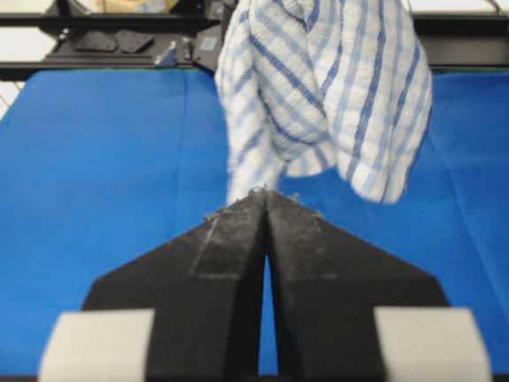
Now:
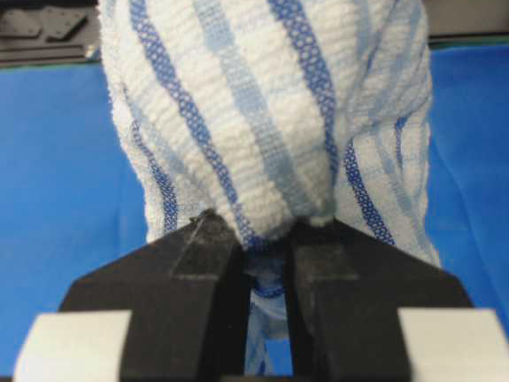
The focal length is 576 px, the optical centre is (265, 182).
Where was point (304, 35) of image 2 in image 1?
out of view
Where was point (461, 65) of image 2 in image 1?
[458, 85]
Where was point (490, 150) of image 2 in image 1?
[476, 144]
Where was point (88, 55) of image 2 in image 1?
[156, 63]
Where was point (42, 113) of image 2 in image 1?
[118, 101]
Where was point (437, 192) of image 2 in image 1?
[430, 169]
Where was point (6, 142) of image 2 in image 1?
[90, 119]
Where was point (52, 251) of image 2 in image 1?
[126, 190]
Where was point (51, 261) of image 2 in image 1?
[126, 197]
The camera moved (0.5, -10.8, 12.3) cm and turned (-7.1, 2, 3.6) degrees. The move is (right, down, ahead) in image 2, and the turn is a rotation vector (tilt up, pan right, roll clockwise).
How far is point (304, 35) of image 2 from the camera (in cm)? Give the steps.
Same point in image 1: out of view, so can't triangulate
Depth: about 10.6 cm
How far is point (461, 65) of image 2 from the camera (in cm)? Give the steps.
Same point in image 1: (458, 85)
Lens distortion: small
Without the rotation = (458, 85) rotated by (7.1, -2, -3.6) degrees = (433, -1)
Disparity in y = -1 - 65 = -66 px
Pixels from centre = -1 - 182 = -183 px
Depth = (focal length * move down - pixels from centre * move ahead) / disparity = (576 * (-10.8) - (-183) * 12.3) / (-66) = (-6220.8 - (-2250.9)) / (-66) = -3969.9 / (-66) = 60.1 cm
